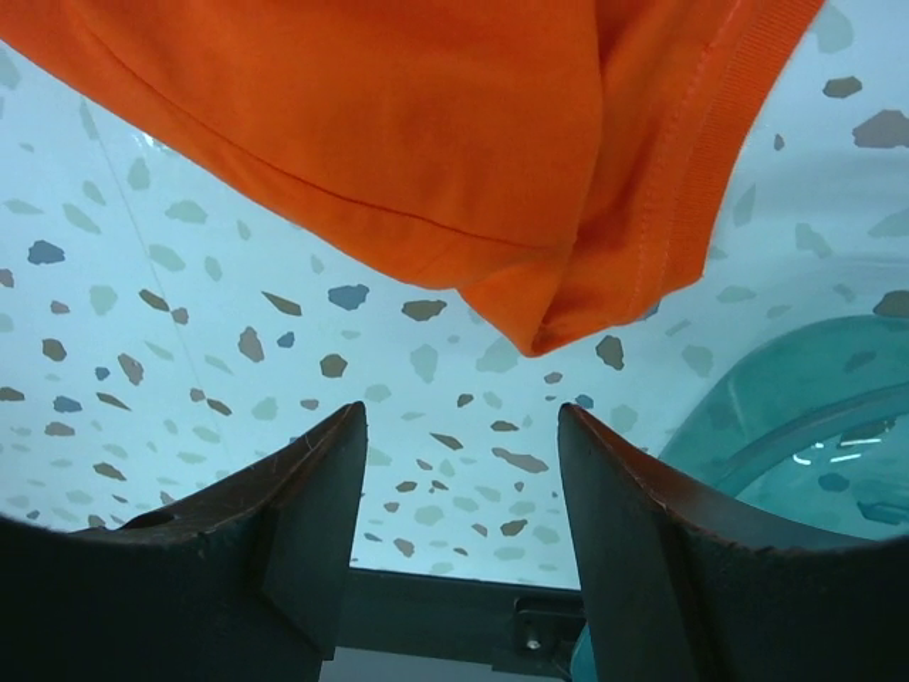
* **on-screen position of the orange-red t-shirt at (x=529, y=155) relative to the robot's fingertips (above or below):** above
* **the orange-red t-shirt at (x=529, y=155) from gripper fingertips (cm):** 8.0
